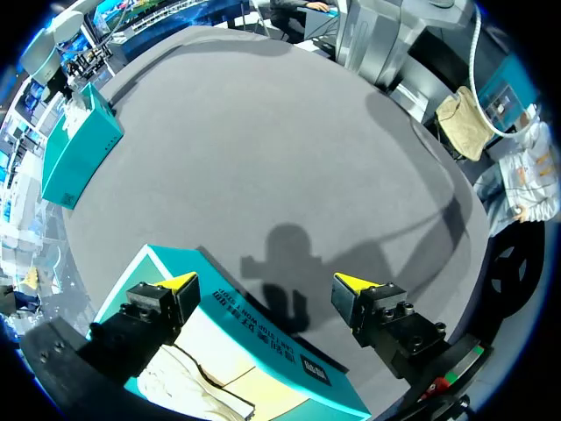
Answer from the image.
Give the 3D distance separating the surface at (x=224, y=93) and the surface at (x=199, y=89). Give it in inches. No need to be exact.
Answer:
About 3 in.
Is the surface at (x=282, y=329) more in the foreground than the surface at (x=199, y=89)? Return a boolean.
Answer:
true
Is the surface at (x=224, y=93) nearer the camera than the surface at (x=215, y=297), or is it the reverse?
Answer:
Going with the surface at (x=215, y=297).
How far apart, point to point, are the surface at (x=282, y=329) and the surface at (x=215, y=297) in inches? No need to be exact.
Answer:
Approximately 6 in.
Which is further off, the surface at (x=181, y=158) or the surface at (x=303, y=68)?
Answer:
That's the surface at (x=303, y=68).
Please report the distance between the lens and the surface at (x=269, y=111). Give it in inches. No need to be exact.
Answer:
14 in.
